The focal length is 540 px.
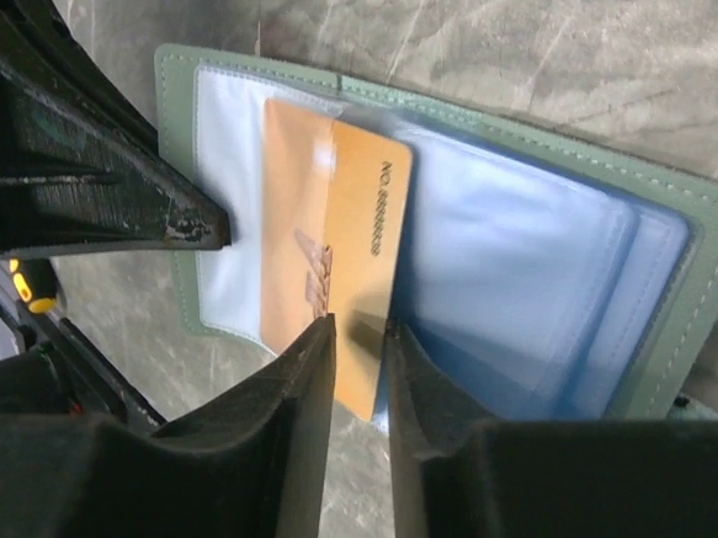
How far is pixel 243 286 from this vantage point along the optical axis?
186mm

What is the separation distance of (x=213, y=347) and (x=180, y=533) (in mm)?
214

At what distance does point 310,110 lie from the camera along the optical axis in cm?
14.0

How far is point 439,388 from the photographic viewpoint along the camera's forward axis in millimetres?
93

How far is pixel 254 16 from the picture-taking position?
171mm

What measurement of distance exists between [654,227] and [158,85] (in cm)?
14.1

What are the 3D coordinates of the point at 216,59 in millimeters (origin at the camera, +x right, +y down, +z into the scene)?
(-40, -59, 152)

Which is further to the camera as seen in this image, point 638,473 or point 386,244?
point 386,244

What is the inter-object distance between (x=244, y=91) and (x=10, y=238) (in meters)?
0.091

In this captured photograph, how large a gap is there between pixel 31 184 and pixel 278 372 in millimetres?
117

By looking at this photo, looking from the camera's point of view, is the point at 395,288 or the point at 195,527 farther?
the point at 395,288

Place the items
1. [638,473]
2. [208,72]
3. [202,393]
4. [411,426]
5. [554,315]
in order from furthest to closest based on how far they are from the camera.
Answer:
1. [202,393]
2. [208,72]
3. [554,315]
4. [411,426]
5. [638,473]

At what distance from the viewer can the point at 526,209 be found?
0.110m

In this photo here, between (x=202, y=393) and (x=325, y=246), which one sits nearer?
(x=325, y=246)

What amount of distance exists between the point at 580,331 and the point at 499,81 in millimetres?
57

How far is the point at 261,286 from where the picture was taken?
0.179 m

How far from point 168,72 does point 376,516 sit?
0.163 meters

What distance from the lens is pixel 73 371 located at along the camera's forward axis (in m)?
0.395

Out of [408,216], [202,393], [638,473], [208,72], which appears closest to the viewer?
[638,473]

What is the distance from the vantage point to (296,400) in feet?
0.284

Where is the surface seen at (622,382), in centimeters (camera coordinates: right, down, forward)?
(5.3, 2.3, 10.6)

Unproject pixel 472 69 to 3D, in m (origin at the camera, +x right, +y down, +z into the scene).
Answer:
(0.026, -0.046, 0.121)

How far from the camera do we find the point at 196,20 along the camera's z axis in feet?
0.639
